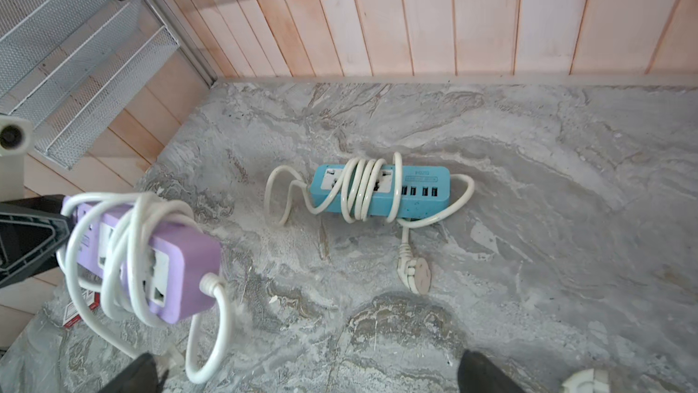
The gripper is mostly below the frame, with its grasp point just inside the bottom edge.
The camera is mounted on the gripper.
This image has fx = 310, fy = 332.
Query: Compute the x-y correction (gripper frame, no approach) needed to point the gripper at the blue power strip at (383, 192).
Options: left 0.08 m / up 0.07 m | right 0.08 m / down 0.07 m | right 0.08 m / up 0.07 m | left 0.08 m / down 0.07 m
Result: right 0.08 m / down 0.07 m
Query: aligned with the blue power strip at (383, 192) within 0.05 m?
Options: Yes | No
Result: No
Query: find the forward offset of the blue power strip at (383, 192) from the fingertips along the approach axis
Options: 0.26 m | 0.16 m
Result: 0.26 m
